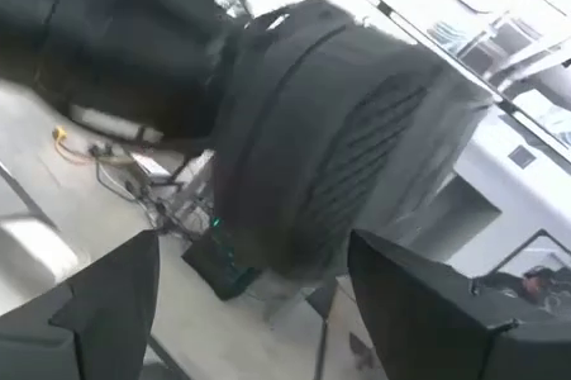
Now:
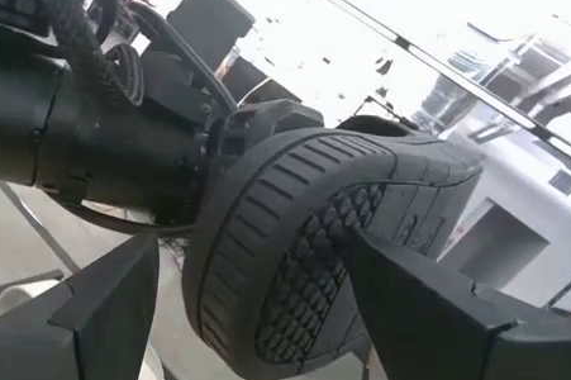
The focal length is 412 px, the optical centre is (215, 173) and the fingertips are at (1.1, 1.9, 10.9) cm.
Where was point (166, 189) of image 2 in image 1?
[175, 103]
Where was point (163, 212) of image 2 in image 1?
[171, 131]
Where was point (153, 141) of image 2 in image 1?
[166, 47]
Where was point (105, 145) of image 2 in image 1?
[115, 46]
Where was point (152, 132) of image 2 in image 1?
[164, 38]
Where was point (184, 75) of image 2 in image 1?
out of view
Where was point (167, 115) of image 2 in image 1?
[181, 22]
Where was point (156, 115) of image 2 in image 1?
[168, 22]
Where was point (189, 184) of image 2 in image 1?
[201, 97]
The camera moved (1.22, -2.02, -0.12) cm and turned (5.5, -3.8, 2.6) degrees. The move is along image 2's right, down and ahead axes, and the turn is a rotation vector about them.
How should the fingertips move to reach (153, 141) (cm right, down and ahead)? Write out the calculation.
Same point in image 1: (166, 47)
Lens distortion: small
Corrected for the turn = (166, 47) rotated by (-5.5, 3.8, -2.6) degrees = (190, 91)
Shift in y = 91 - 141 = -50 px
Pixels from centre = 91 - 173 = -82 px
Depth = (focal length * move down - pixels from centre * move ahead) / shift = (412 * (-2.02) - (-82) * (-0.12)) / (-50) = (-832.24 - 9.84) / (-50) = -842.08 / (-50) = 16.8 cm
Right of the camera = (x - centre x) * depth / focal length = (153 - 215) * 16.8 / 412 = -2.5 cm
Down from the camera = (y - centre y) * depth / focal length = (141 - 173) * 16.8 / 412 = -1.3 cm
Offset = (right, down, depth) - fingertips = (-2.5, -1.3, 16.8) - (1.1, 1.9, 10.9) = (-3.6, -3.2, 5.9) cm
Between the fingers? no
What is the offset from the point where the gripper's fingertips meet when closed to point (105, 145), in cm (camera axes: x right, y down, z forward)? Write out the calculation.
Same point in image 1: (115, 46)
Lens distortion: small
Corrected for the turn = (115, 46) rotated by (-5.5, 3.8, -2.6) degrees = (141, 93)
Shift in y = 93 - 145 = -52 px
Pixels from centre = 93 - 173 = -80 px
Depth = (focal length * move down - pixels from centre * move ahead) / shift = (412 * (-2.02) - (-80) * (-0.12)) / (-52) = (-832.24 - 9.6) / (-52) = -841.84 / (-52) = 16.2 cm
Right of the camera = (x - centre x) * depth / focal length = (105 - 215) * 16.2 / 412 = -4.3 cm
Down from the camera = (y - centre y) * depth / focal length = (145 - 173) * 16.2 / 412 = -1.1 cm
Offset = (right, down, depth) - fingertips = (-4.3, -1.1, 16.2) - (1.1, 1.9, 10.9) = (-5.4, -3.0, 5.3) cm
Between the fingers? no
